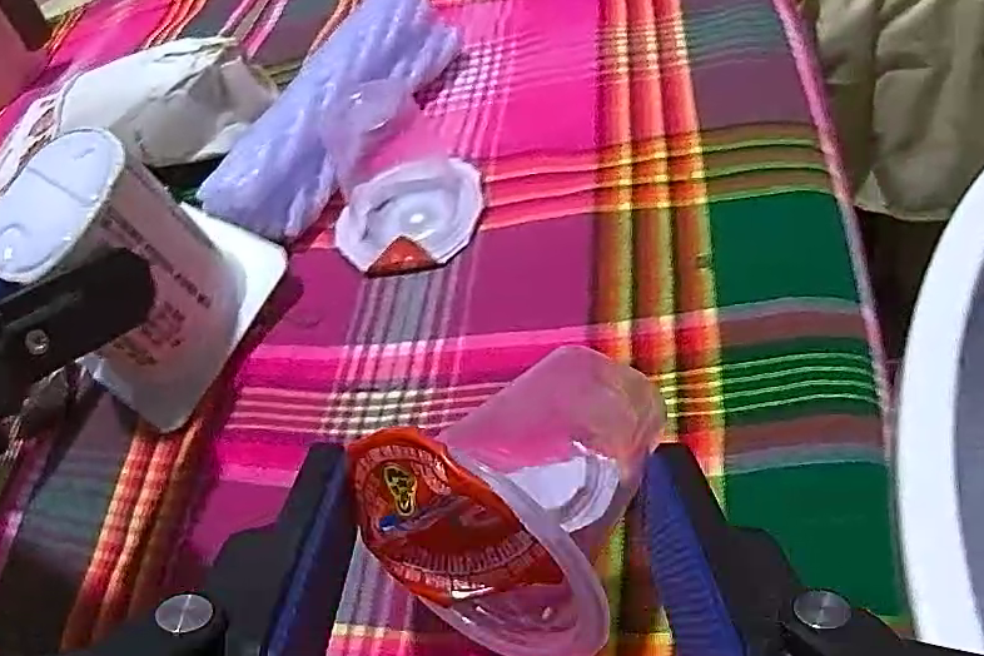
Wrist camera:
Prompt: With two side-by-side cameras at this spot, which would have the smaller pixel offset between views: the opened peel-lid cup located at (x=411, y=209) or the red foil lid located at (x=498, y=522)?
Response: the opened peel-lid cup

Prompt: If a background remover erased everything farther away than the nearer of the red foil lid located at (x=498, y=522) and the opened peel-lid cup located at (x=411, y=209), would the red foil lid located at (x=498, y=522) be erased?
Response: no

